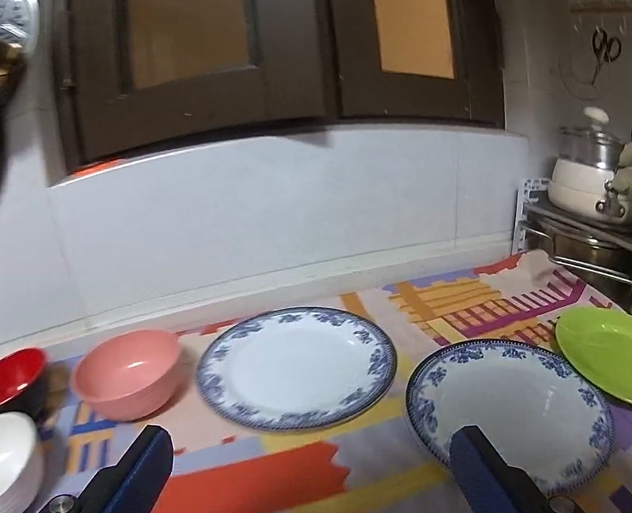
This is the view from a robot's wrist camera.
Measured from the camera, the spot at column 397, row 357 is 369 mm away.
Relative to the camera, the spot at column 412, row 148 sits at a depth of 508 mm.
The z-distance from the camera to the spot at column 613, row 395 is 280 mm.
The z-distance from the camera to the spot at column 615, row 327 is 388 mm.
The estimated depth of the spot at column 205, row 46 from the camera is 420 mm.
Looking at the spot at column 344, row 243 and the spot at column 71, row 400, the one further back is the spot at column 344, row 243.
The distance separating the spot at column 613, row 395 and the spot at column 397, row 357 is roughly 255 mm.
